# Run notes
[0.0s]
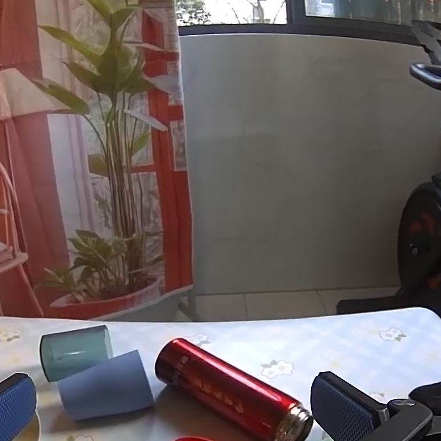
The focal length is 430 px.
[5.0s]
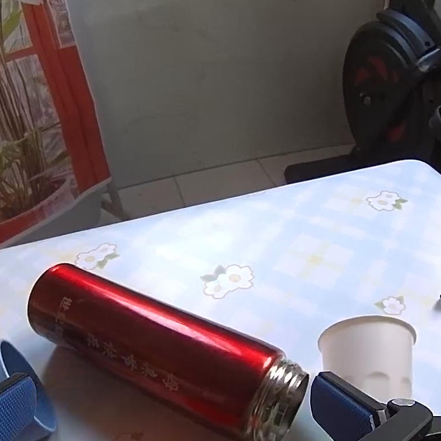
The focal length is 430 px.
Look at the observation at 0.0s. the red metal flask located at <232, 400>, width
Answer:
56 millimeters
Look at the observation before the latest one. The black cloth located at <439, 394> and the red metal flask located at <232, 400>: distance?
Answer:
274 millimeters
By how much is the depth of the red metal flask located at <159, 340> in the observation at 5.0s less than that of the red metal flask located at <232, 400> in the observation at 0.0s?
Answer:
194 millimeters
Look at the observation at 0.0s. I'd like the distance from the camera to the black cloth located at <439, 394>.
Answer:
456 millimeters
